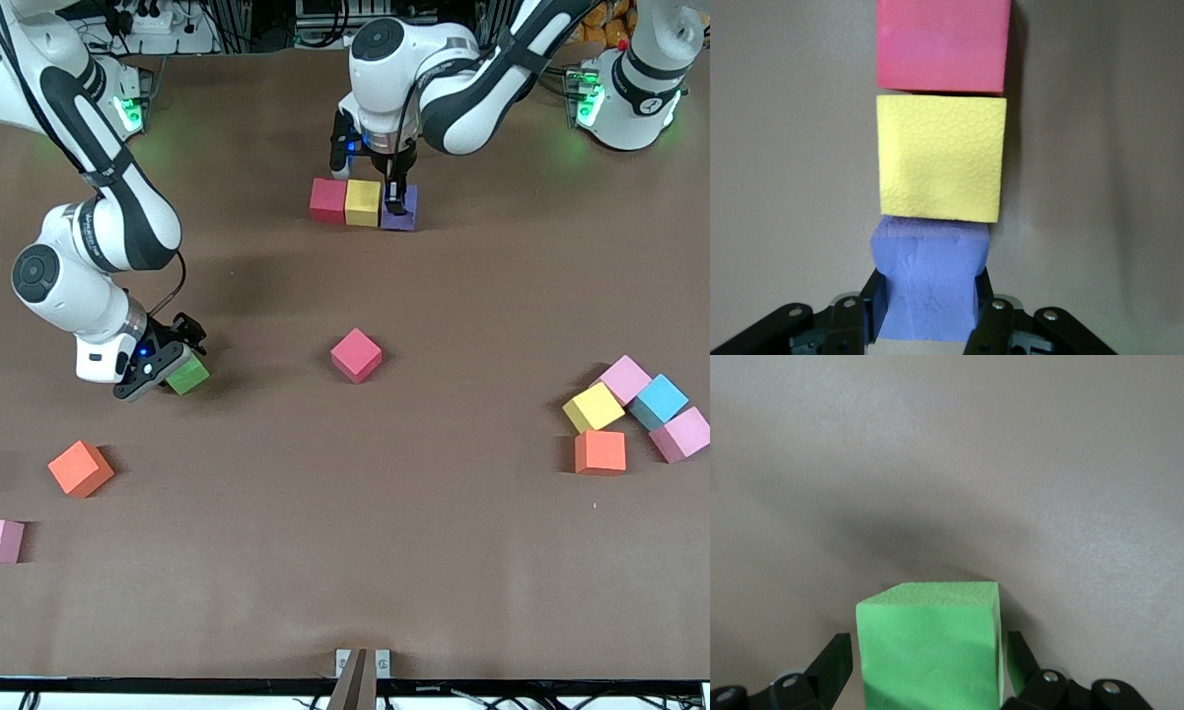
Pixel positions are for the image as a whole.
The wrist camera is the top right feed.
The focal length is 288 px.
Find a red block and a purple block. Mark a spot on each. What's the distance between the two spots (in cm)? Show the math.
Red block: pixel (941, 45), depth ≈ 12.6 cm
Purple block: pixel (929, 273), depth ≈ 13.8 cm
Difference in the image plane ≈ 10.5 cm
Depth difference = 13.8 − 12.6 = 1.2 cm
Total distance = √(difference in the image plane² + depth difference²) = √(10.5² + 1.2²) = 10.6 cm
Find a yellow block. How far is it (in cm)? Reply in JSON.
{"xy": [941, 159], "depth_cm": 13.5}
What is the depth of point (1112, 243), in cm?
21.1
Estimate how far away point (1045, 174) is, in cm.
19.9
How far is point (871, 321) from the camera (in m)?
0.122
